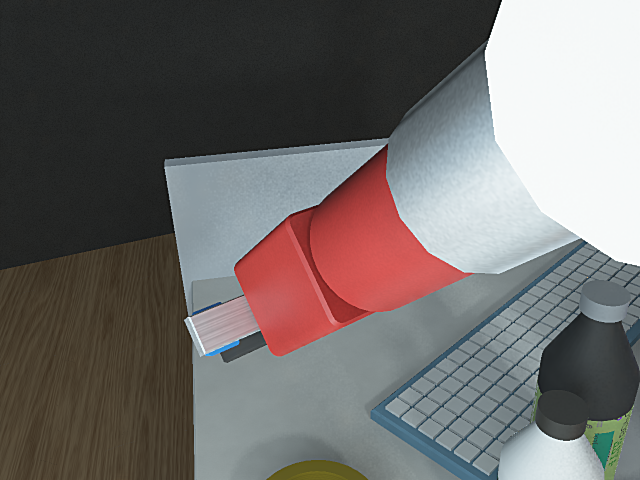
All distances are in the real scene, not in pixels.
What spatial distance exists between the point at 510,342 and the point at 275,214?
0.306 m

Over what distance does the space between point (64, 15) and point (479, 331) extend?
1.982 meters

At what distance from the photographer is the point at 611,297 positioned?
1.465 feet

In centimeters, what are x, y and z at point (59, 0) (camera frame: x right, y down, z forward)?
(-83.4, -76.7, 220.1)

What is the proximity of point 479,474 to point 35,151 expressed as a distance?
220.3cm

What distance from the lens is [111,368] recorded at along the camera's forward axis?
205.4 cm

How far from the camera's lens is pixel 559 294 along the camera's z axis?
2.529 feet

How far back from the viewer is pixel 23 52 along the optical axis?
2233 millimetres

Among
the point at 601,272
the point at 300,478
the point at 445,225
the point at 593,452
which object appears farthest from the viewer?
the point at 601,272

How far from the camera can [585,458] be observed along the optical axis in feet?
1.381

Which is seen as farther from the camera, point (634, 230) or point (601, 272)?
point (601, 272)

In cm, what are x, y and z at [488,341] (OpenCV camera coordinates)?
(17.3, 10.4, 70.7)

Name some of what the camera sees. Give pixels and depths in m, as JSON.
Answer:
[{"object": "keyboard", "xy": [498, 369], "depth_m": 0.669}]

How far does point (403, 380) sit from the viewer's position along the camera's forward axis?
684mm

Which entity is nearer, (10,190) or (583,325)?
(583,325)

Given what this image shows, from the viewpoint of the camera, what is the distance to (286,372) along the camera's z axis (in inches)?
27.52

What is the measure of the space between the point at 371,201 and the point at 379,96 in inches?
106.39

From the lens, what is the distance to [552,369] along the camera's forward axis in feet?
1.554
